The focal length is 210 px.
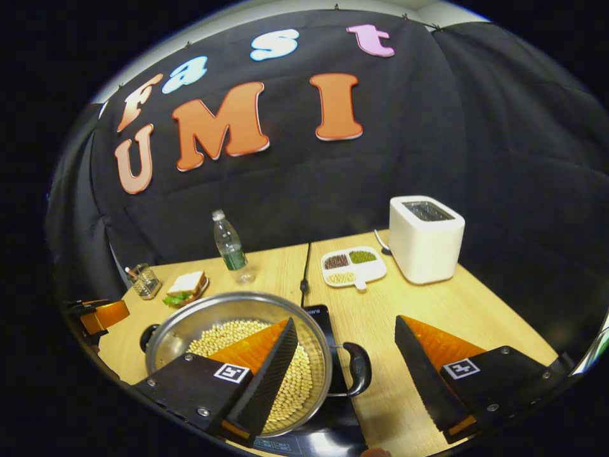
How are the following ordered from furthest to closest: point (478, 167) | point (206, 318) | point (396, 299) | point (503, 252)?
1. point (478, 167)
2. point (503, 252)
3. point (396, 299)
4. point (206, 318)

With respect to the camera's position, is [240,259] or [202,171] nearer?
[240,259]

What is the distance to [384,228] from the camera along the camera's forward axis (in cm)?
70.4

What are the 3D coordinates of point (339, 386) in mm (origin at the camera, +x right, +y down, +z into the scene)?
(31, 225, 178)

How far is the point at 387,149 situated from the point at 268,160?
0.39m

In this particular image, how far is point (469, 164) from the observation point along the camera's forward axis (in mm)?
590

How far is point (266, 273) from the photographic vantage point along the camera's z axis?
1.809 feet

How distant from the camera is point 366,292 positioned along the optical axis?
0.39m

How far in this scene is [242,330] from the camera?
0.967 feet

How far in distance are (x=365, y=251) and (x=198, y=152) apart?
0.64 m

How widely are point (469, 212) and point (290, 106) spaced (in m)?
0.84

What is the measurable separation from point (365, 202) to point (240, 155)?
452mm

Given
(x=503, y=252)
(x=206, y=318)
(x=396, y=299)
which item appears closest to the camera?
(x=206, y=318)

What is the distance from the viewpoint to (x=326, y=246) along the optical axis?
0.62 metres

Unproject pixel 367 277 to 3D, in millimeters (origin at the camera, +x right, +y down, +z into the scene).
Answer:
(135, 123, 416)

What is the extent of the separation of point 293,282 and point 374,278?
198 millimetres

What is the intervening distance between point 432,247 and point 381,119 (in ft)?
1.67

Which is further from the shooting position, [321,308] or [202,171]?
[202,171]

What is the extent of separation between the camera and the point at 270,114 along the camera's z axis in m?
0.53

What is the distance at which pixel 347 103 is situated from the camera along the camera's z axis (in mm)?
522

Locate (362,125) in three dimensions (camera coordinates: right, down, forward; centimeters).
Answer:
(16.9, -37.5, 55.4)

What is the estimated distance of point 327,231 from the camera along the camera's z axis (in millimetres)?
701

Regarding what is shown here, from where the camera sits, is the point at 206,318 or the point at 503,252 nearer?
the point at 206,318
